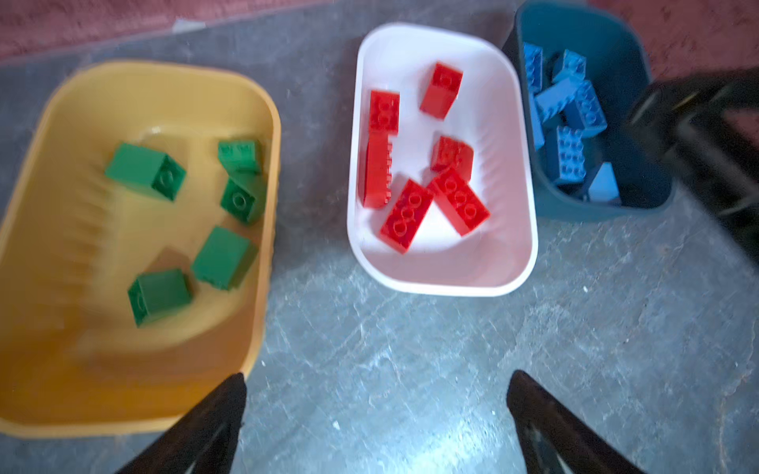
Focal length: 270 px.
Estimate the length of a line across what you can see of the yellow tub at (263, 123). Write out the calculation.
Physical size ~ 24.8 cm
Opposite edges: (115, 434), (155, 62)
Size in the image = sqrt((155 - 115)**2 + (434 - 62)**2) = 374 px
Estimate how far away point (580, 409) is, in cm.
26.4
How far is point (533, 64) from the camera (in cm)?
34.3
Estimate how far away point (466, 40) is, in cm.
27.4
